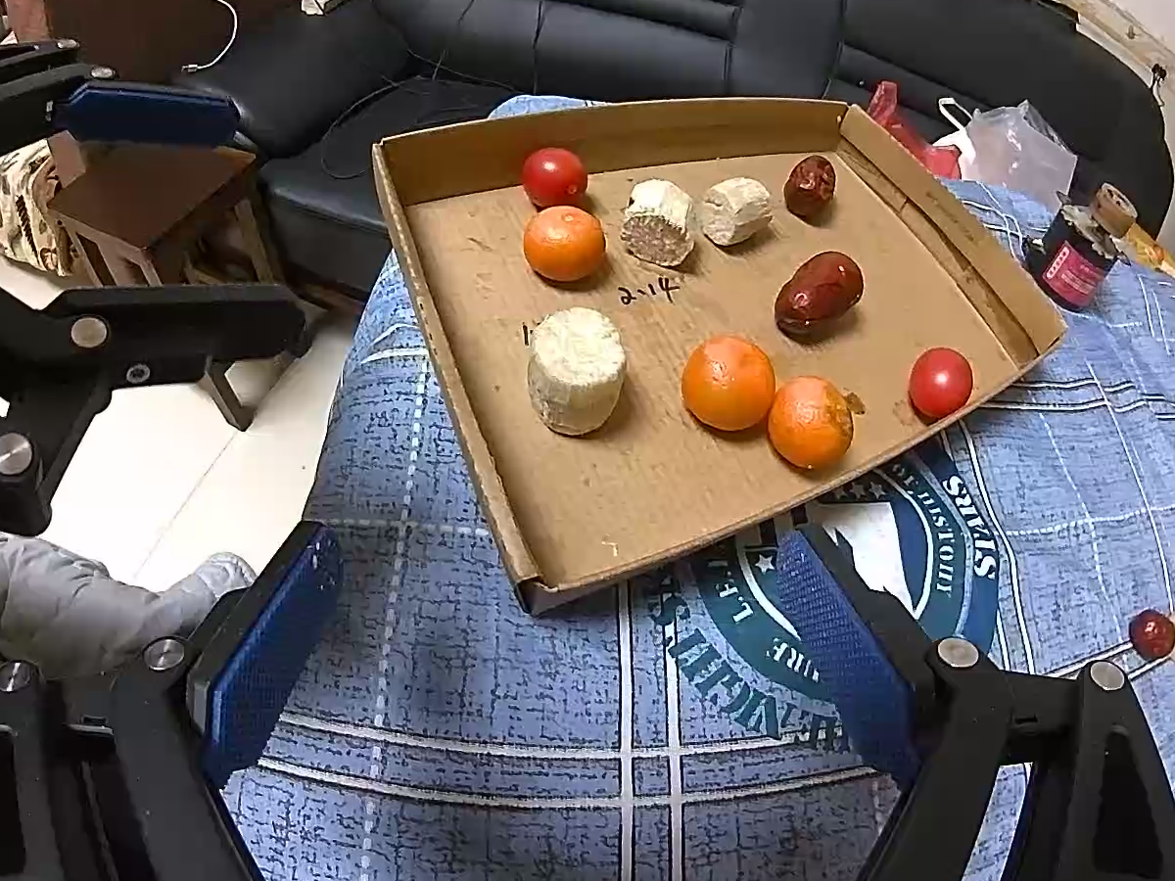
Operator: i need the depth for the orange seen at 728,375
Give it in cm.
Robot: Estimated at 19.9 centimeters.
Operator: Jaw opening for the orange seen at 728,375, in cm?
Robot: The orange seen at 728,375: about 3.3 centimeters.
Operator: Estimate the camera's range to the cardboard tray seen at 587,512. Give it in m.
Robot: 0.191 meters, roughly.
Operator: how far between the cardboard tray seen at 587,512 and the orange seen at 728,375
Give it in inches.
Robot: About 2.6 inches.
